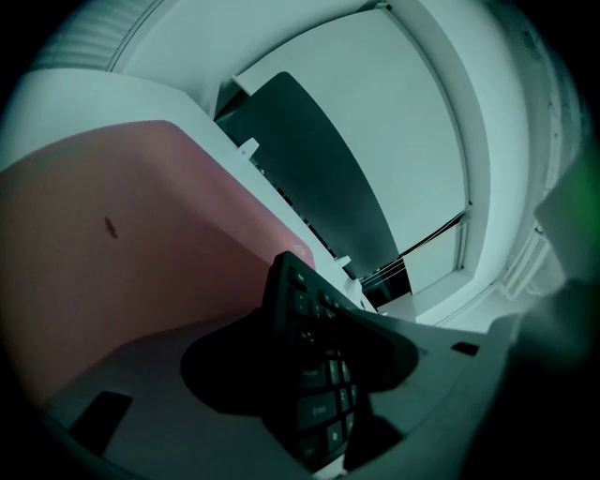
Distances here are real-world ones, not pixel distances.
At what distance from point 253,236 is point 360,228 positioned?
0.40 metres

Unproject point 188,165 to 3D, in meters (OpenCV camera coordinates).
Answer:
(-0.161, -0.109, 0.162)

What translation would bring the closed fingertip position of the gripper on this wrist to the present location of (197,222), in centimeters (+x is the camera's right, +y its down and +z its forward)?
(-12.1, -7.3, 2.7)

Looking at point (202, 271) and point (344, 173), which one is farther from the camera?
point (344, 173)

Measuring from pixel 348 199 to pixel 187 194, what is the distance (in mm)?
421

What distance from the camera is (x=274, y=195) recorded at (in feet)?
1.29

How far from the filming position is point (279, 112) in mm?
304

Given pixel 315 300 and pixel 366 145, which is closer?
pixel 315 300

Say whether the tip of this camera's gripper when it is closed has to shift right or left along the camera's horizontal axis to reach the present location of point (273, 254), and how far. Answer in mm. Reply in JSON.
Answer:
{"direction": "left", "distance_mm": 51}

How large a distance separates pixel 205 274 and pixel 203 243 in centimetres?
3.5

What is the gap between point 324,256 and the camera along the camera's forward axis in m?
0.49

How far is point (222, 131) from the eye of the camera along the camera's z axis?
1.094 ft

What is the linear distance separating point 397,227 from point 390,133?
1.583ft

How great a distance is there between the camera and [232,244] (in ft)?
0.55

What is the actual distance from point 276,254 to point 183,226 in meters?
0.15

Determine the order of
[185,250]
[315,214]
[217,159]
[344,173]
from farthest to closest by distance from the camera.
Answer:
[315,214]
[344,173]
[217,159]
[185,250]

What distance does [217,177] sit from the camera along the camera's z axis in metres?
0.21

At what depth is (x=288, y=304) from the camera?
0.10 m

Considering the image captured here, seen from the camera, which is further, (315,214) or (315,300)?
(315,214)

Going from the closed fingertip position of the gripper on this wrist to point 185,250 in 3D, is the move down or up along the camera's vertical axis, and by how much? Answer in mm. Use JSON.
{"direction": "up", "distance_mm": 44}

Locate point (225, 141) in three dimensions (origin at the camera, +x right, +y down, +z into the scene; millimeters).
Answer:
(-204, -274, 318)

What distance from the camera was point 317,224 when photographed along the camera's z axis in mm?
491

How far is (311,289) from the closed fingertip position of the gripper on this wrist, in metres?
0.01

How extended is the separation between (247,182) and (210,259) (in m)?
0.23

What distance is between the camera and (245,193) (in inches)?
10.15

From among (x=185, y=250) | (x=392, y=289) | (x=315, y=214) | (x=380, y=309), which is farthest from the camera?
(x=392, y=289)

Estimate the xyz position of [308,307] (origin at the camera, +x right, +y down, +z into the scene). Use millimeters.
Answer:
(7, 52, 105)
